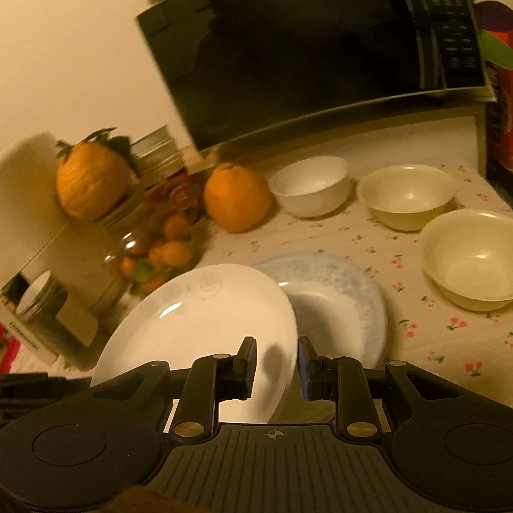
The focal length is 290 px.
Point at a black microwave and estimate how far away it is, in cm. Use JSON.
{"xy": [241, 66], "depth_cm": 30.8}
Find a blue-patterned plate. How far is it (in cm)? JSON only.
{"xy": [337, 303], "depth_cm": 24.5}
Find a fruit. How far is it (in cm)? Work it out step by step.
Location: (236, 195)
Edge pixels: (208, 179), (264, 216)
Size in pixels = sqrt((264 - 208)^2 + (216 - 179)^2) = 67 px
Actual size ≈ 9.5 cm
Depth = focal length * actual size / size in pixels = 290 * 9.5 / 67 = 41.1 cm
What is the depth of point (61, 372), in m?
0.32
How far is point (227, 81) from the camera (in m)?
0.32
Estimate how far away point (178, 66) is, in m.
0.31
